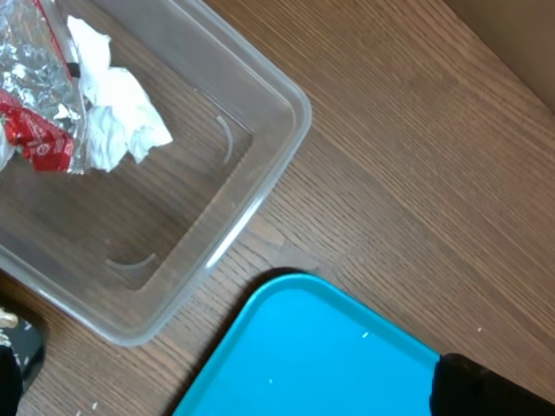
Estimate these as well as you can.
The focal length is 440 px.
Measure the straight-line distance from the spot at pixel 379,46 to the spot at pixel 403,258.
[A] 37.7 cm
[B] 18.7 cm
[B] 18.7 cm
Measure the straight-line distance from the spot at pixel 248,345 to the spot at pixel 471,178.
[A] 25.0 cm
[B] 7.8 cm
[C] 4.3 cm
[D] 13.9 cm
[A] 25.0 cm
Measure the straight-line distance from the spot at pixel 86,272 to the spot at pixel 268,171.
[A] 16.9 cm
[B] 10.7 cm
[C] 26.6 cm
[A] 16.9 cm
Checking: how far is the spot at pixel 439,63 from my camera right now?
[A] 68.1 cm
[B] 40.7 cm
[B] 40.7 cm
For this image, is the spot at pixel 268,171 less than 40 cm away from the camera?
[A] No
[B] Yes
[B] Yes
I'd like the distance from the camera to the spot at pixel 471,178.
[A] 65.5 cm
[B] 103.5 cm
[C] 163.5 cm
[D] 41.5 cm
[D] 41.5 cm
